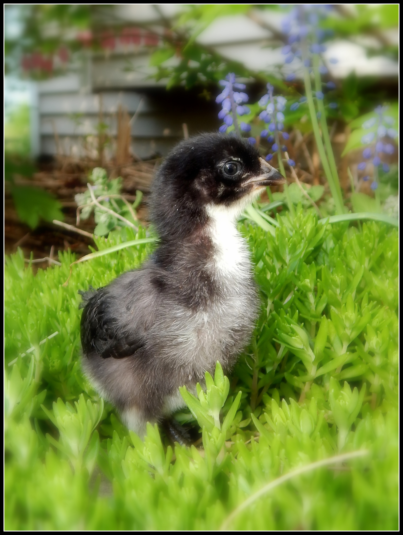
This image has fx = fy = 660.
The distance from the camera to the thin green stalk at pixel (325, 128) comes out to 0.372m.
